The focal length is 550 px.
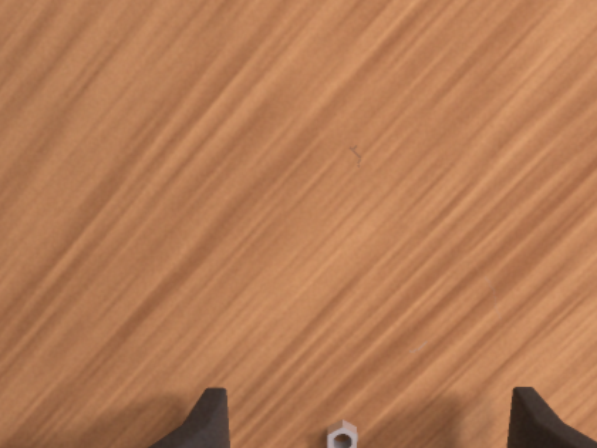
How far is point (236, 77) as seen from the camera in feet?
0.520

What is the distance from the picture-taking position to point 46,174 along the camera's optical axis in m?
0.165

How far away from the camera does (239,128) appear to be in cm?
16.1

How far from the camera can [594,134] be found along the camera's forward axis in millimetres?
158

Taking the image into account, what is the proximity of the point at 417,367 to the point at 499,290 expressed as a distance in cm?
3.6

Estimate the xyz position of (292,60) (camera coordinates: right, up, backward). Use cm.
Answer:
(-0.1, 4.5, -15.7)

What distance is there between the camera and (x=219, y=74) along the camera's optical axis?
0.159m

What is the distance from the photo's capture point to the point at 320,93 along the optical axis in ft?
0.520

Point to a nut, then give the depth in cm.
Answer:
[344, 445], 17.7 cm

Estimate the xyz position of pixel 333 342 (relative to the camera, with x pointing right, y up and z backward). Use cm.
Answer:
(1.1, -3.8, -17.3)

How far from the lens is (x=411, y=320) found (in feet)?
0.559

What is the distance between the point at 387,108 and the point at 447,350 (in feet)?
0.258

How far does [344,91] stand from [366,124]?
11mm

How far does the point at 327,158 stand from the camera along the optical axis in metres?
0.162
